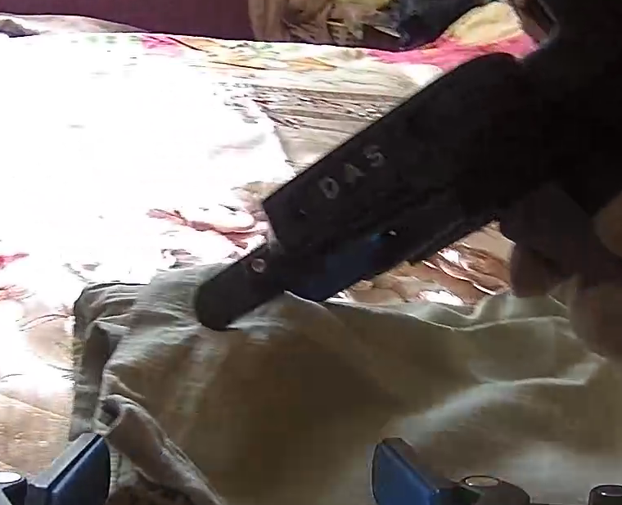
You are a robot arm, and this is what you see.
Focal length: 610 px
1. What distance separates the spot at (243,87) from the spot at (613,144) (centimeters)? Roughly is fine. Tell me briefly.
Straight line: 70 cm.
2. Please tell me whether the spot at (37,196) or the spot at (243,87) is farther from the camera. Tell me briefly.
The spot at (243,87) is further.
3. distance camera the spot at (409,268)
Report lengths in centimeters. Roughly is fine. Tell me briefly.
Looks like 42 cm.
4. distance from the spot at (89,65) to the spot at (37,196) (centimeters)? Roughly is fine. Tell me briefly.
Estimated: 54 cm.
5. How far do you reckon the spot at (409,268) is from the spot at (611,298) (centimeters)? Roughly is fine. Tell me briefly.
My estimate is 26 cm.
